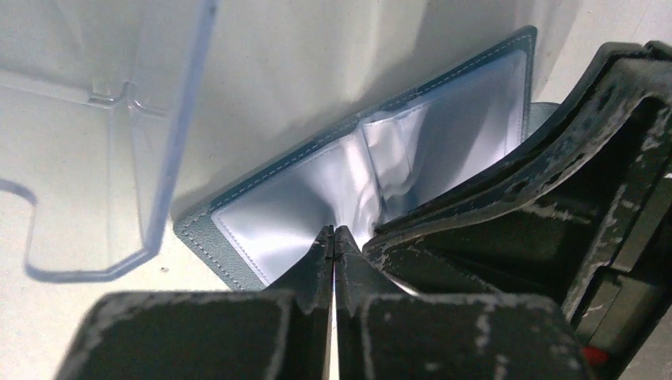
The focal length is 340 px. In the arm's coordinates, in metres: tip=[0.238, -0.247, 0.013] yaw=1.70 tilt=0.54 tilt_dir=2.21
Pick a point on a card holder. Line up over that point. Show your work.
Card holder: at (406, 148)
Going straight down, the gripper lands at: (328, 225)
Error right in the picture ≈ 0.038 m
Error up in the picture ≈ 0.030 m
Picture right, in the arm's axes = (cos(yaw), sin(yaw)) = (cos(1.70), sin(1.70)) = (-0.129, 0.992)
Picture up, in the arm's axes = (-sin(yaw), cos(yaw)) = (-0.992, -0.129)
Move = error right · picture right + error up · picture up = 0.038 · (-0.129, 0.992) + 0.030 · (-0.992, -0.129) = (-0.035, 0.034) m
New position = tip + move = (0.238, -0.247) + (-0.035, 0.034) = (0.203, -0.213) m
Distance to move = √((-0.035)² + 0.034²) = 0.049 m
Lined up before moving (within 0.02 m)? 0.049 ≥ 0.02, so no
